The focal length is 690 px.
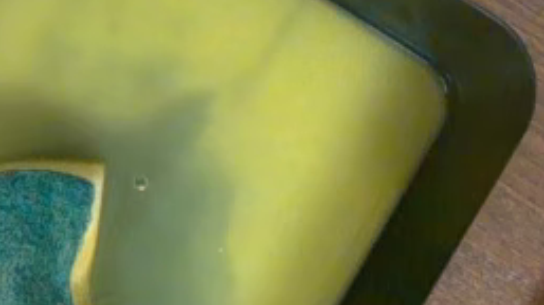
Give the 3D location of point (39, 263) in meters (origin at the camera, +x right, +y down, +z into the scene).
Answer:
(-0.071, 0.033, 0.199)

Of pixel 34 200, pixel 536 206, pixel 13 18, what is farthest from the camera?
pixel 536 206

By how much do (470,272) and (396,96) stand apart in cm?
7.1

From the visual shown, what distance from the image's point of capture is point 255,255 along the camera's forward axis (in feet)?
0.803

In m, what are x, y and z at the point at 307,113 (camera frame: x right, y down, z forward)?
(0.011, -0.013, 0.251)

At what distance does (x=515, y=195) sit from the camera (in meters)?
0.274

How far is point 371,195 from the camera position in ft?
0.841

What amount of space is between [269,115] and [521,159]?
0.097m

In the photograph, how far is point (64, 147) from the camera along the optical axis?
8.98 inches

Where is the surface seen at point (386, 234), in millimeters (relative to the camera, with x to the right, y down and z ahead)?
(39, 29, 254)

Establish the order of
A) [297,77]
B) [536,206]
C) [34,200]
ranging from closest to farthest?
[34,200] → [297,77] → [536,206]

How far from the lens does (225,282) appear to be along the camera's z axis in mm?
242

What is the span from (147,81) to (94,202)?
0.165 ft

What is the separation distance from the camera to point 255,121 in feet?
0.808

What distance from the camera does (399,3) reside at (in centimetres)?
24.1

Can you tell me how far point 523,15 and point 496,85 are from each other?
4.9cm

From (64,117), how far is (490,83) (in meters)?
0.140

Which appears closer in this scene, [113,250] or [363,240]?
[113,250]

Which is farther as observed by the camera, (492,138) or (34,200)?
(492,138)

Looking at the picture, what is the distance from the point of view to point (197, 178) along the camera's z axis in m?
0.240

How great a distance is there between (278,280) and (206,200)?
39 mm

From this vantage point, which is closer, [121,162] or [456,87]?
[121,162]

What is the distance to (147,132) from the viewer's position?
0.236m
